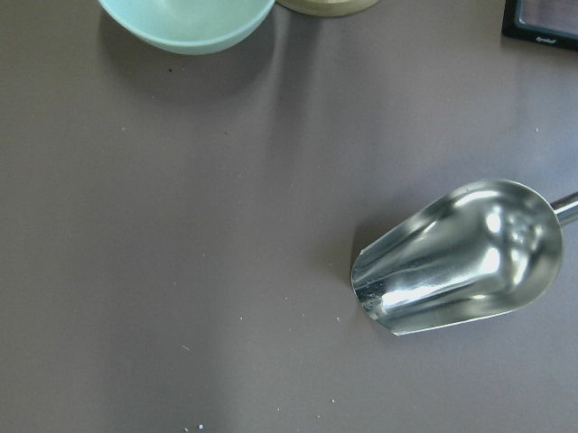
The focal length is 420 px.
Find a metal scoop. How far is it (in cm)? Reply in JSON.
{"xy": [479, 253], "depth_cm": 31.3}
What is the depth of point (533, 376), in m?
0.335
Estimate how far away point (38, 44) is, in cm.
31.9
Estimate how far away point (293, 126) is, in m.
0.330
